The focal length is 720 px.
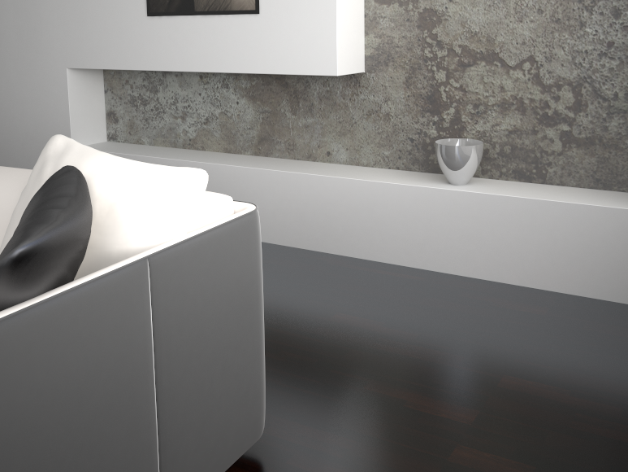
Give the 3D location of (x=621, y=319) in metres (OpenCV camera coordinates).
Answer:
(1.16, 0.31, 2.75)

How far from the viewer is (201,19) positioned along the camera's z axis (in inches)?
142

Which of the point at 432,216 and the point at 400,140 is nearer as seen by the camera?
the point at 432,216

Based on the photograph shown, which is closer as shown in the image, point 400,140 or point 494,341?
point 494,341

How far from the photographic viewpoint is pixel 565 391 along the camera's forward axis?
2259 mm

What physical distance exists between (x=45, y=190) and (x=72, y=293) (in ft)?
0.99

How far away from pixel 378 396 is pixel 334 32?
1.73 meters

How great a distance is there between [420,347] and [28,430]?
156 cm

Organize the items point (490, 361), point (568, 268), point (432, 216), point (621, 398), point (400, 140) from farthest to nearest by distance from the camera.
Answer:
point (400, 140) → point (432, 216) → point (568, 268) → point (490, 361) → point (621, 398)

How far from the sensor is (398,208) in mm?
3305

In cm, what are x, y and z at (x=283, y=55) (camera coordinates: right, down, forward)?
(-15, -87, 341)

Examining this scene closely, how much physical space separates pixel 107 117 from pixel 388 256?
2.18m

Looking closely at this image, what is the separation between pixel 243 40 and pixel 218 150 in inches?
31.8

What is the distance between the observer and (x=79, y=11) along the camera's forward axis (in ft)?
13.3

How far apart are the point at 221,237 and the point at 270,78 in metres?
2.30

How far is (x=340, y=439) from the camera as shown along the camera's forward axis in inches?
80.6

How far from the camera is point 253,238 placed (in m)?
1.79

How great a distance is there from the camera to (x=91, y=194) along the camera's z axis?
163 centimetres

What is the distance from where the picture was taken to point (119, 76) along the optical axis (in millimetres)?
4382

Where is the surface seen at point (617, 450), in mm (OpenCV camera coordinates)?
(797, 554, 1969)

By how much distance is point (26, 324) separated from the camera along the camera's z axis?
1219 millimetres

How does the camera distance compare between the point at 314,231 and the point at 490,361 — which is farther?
the point at 314,231

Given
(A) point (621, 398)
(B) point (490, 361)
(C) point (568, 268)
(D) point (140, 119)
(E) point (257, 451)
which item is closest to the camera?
(E) point (257, 451)
